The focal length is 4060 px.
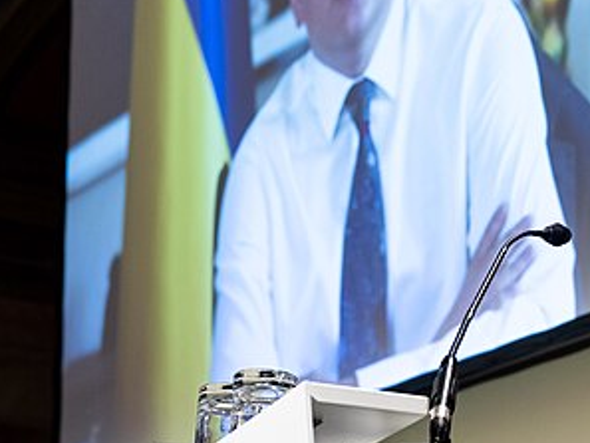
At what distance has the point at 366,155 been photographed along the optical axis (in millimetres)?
9718

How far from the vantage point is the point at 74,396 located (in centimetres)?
1162

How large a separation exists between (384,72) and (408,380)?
100 centimetres

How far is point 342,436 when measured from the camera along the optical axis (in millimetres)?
4433

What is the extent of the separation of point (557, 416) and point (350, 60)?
1.33 m

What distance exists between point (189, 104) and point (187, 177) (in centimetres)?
23

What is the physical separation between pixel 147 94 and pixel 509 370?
3260mm

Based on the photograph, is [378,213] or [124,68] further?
[124,68]

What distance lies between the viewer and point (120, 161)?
38.5 ft

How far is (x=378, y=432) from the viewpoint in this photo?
444 centimetres

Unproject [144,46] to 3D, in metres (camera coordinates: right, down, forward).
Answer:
(-0.43, -0.50, 11.67)

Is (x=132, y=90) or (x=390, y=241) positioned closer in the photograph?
(x=390, y=241)

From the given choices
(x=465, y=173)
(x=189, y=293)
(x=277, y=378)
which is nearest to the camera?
(x=277, y=378)

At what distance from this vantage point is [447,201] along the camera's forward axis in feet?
30.0

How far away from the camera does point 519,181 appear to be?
8.76 m

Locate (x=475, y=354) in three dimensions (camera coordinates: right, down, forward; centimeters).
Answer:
(38, 28, 863)

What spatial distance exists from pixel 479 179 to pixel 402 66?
0.73 m

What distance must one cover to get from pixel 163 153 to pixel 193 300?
25.7 inches

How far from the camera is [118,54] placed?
1193 centimetres

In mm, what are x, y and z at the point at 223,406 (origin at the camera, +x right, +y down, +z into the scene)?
(-87, 225, 4958)

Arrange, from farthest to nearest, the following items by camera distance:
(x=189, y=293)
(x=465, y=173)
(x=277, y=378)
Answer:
(x=189, y=293) → (x=465, y=173) → (x=277, y=378)

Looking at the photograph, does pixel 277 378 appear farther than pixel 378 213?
No

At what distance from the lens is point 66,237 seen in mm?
12196
